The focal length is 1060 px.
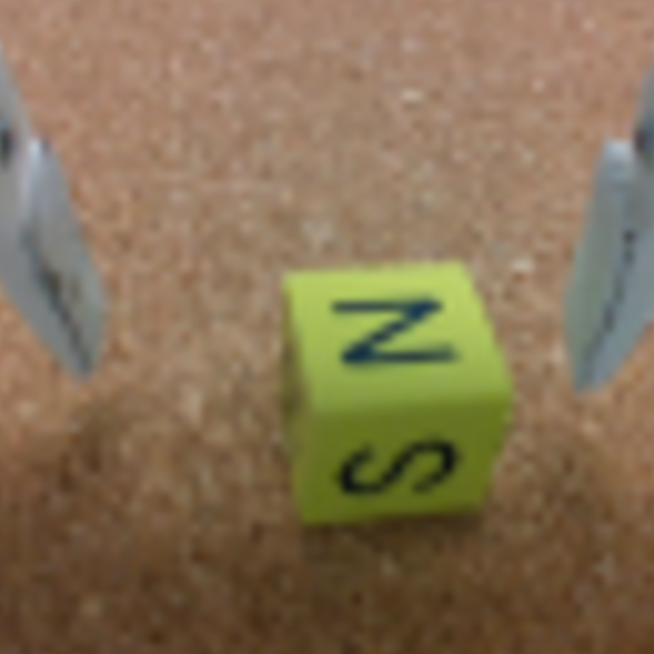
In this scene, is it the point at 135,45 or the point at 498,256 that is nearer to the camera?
the point at 498,256

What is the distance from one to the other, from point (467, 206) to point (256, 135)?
5.8 centimetres

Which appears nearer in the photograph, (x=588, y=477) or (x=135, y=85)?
(x=588, y=477)

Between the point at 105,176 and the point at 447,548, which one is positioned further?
the point at 105,176

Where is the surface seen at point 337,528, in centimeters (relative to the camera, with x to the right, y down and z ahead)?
(0.2, 3.7, 19.2)

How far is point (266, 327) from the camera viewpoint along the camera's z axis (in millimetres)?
226

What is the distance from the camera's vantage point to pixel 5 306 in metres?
0.224

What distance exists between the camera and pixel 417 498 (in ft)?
0.619

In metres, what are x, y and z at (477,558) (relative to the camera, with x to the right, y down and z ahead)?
(0.027, 0.042, 0.189)

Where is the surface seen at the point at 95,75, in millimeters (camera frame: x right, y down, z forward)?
(-62, -68, 289)

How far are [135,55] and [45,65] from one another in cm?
2.5

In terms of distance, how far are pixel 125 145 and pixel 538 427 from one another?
12.6 centimetres

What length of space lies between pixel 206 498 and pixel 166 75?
142 millimetres

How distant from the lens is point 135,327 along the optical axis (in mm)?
223

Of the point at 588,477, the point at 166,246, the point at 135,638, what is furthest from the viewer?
the point at 166,246

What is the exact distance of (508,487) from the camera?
20.1 centimetres

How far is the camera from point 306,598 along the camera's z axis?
18.1 cm

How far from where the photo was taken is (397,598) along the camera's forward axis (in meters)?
0.183

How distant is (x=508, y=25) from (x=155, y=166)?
0.428 ft

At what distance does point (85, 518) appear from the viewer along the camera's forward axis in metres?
0.189

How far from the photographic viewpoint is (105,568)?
0.182m

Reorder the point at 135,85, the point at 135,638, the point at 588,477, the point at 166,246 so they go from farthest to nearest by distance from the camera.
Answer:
the point at 135,85 → the point at 166,246 → the point at 588,477 → the point at 135,638
